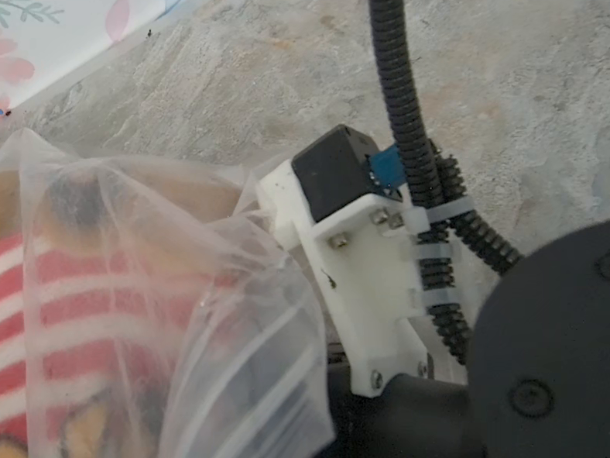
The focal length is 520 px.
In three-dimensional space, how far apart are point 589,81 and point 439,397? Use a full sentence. The estimated distance from point 439,397 to point 589,81 is 11.8 inches.
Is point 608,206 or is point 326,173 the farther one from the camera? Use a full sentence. Of point 608,206 and point 326,173, the one farther from the camera is point 608,206.
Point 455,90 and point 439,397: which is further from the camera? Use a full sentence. When point 455,90 and point 439,397 are compared by camera distance, the farther is point 455,90.
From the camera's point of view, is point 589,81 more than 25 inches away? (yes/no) No.
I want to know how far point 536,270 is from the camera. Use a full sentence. The camera sees point 536,270 at a depth of 4.7 inches.
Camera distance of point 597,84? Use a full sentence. Looking through the camera, point 597,84 is about 16.1 inches away.
